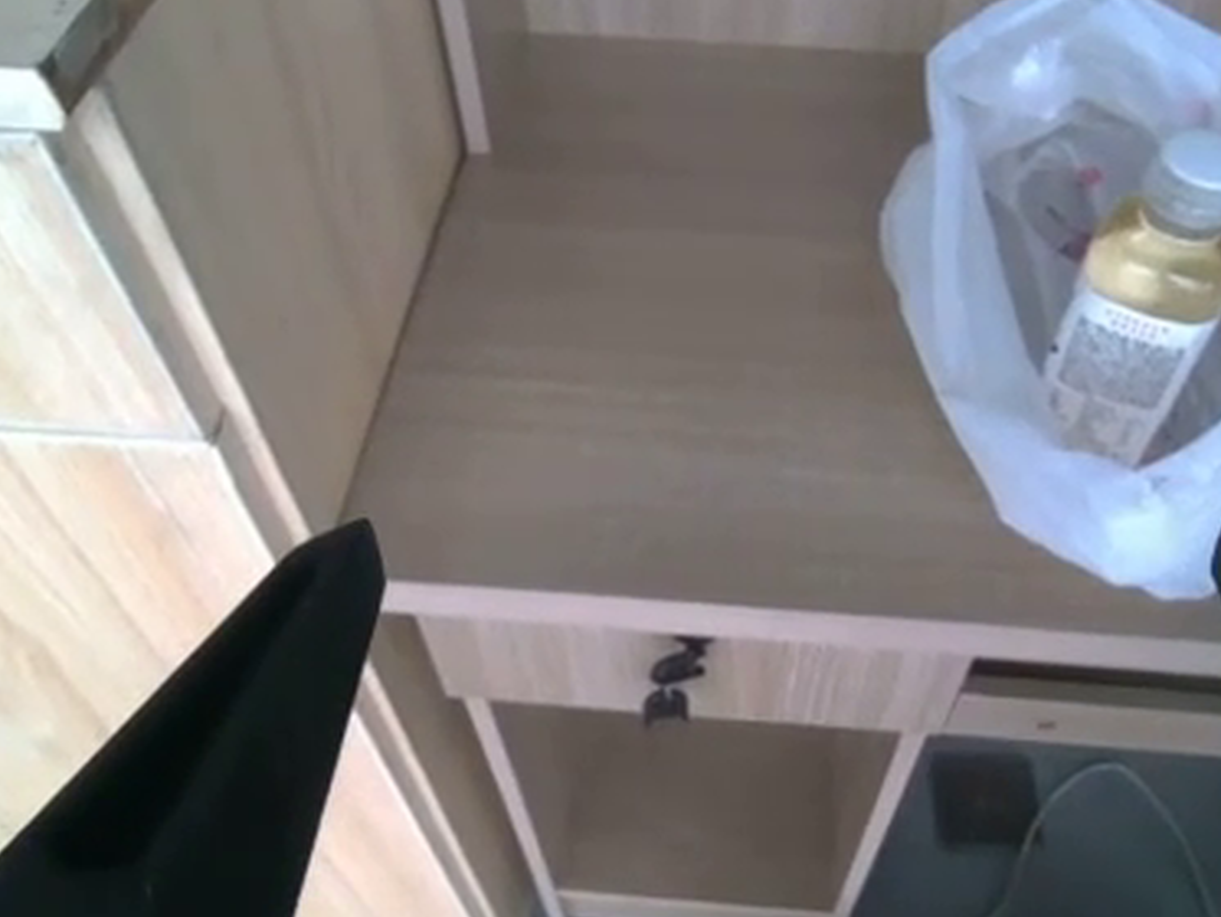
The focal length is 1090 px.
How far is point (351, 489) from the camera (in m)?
0.542
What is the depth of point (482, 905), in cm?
94.2
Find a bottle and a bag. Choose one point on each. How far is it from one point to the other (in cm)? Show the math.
Bottle: pixel (1163, 266), depth: about 42.9 cm
Bag: pixel (1075, 70), depth: about 60.4 cm
Offset across the image: about 16.8 cm
Depth offset = 60.4 - 42.9 = 17.5 cm
Straight-line distance = sqrt(offset across the image^2 + depth offset^2) = sqrt(16.8^2 + 17.5^2) = 24.3 cm
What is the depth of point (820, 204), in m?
0.668
